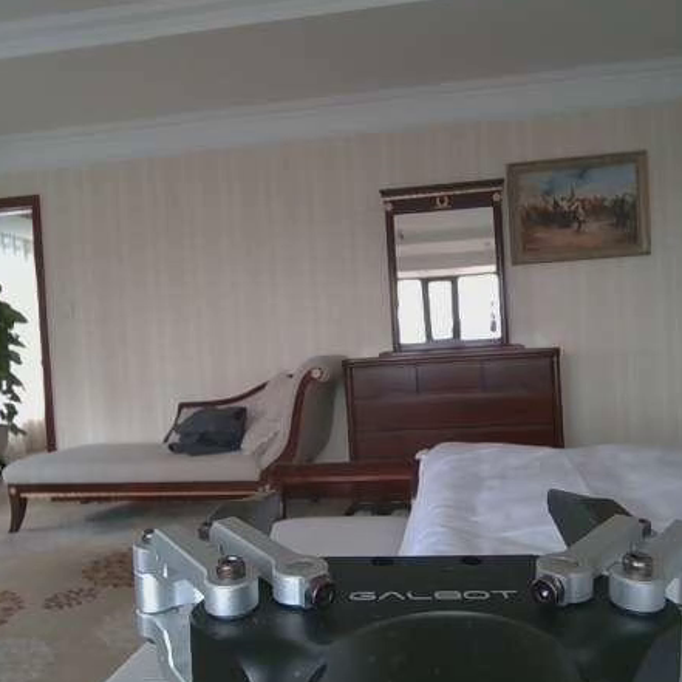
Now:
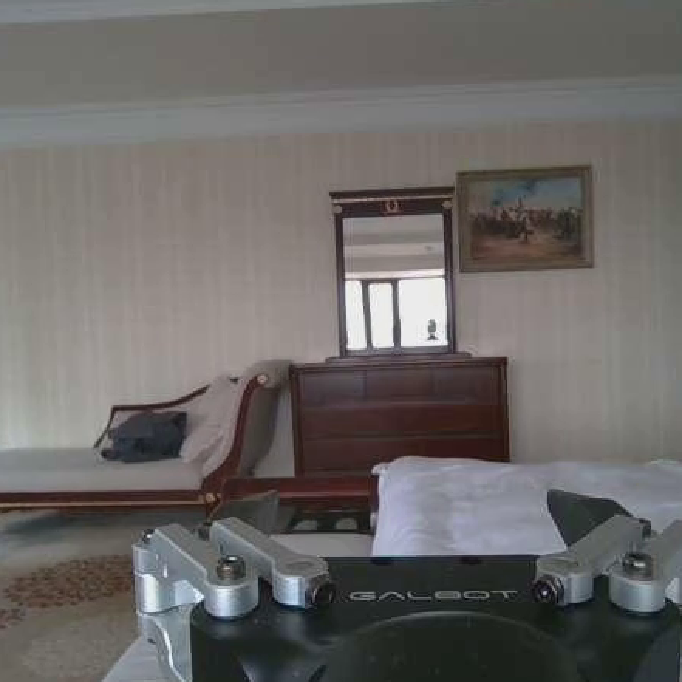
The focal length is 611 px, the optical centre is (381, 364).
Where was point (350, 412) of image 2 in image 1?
[403, 405]
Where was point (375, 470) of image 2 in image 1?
[417, 456]
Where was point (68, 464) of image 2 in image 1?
[139, 457]
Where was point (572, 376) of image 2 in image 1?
[631, 367]
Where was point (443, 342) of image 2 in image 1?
[496, 335]
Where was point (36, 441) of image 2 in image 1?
[111, 437]
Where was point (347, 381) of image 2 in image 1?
[398, 374]
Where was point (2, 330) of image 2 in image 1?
[79, 333]
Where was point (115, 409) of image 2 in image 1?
[181, 405]
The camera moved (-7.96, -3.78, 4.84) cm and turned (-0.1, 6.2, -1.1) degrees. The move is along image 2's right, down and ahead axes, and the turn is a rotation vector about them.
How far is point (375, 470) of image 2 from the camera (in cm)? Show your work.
In image 1: (417, 456)
Lens distortion: small
Without the rotation = (417, 456) rotated by (0.1, -6.2, 1.1) degrees = (349, 455)
Parallax in x = 349 - 375 = -26 px
Pixels from centre = 349 - 381 = -32 px
Depth = (focal length * move right - pixels from centre * move ahead) / parallax = (611 * (-7.96) - (-32) * 4.84) / (-26) = (-4863.56 - (-154.88)) / (-26) = -4708.68 / (-26) = 181.1 cm
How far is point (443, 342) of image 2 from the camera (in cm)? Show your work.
In image 1: (496, 335)
Lens distortion: small
Without the rotation = (496, 335) rotated by (0.1, -6.2, 1.1) degrees = (429, 336)
Parallax in x = 429 - 443 = -14 px
Pixels from centre = 429 - 381 = 48 px
Depth = (focal length * move right - pixels from centre * move ahead) / parallax = (611 * (-7.96) - 48 * 4.84) / (-14) = (-4863.56 - 232.32) / (-14) = -5095.88 / (-14) = 364.0 cm
